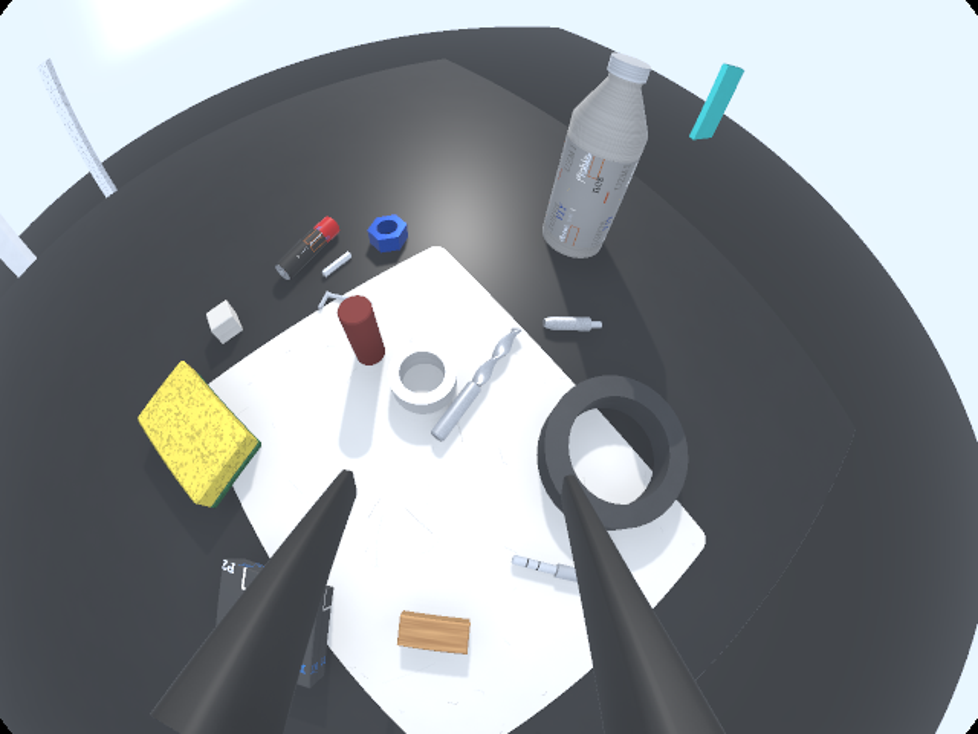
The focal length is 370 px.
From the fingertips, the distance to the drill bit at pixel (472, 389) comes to 0.127 m.
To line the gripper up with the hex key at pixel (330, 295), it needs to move 0.121 m to the left.
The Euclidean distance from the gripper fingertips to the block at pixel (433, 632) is 0.122 m.
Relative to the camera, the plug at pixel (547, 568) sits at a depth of 0.212 m.
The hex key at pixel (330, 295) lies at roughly 0.295 m from the camera.
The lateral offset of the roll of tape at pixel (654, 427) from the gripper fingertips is 0.135 m to the right.
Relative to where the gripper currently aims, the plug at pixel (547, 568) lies 0.050 m to the right and 0.104 m down.
